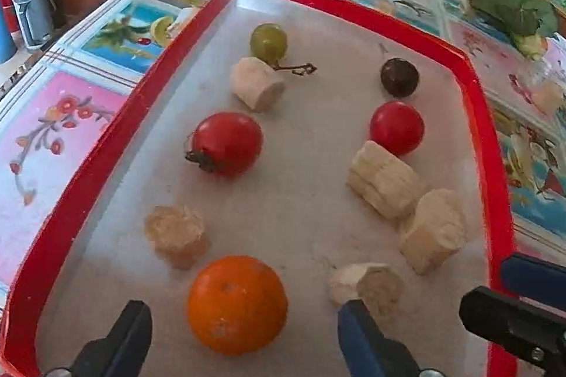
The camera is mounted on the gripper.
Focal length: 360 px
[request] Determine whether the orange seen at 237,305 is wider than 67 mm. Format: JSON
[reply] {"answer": false}
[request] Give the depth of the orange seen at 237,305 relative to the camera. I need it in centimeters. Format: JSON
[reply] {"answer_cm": 11}
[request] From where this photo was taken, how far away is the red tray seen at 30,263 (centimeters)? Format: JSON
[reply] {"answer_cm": 11}
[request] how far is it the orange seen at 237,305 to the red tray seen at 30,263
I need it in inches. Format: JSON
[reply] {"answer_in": 3}
